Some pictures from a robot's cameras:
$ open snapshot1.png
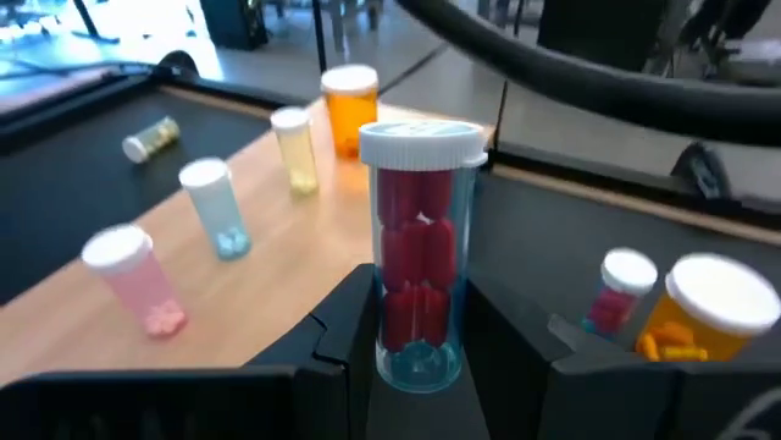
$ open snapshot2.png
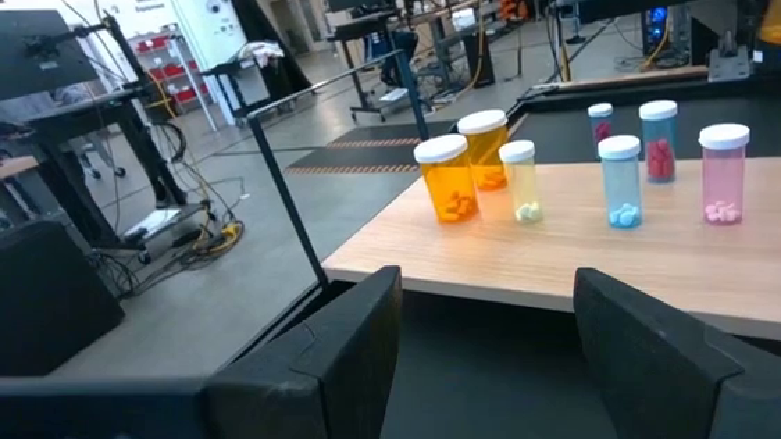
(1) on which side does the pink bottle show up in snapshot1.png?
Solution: Left
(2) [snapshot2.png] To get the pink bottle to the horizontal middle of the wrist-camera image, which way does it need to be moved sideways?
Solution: Left
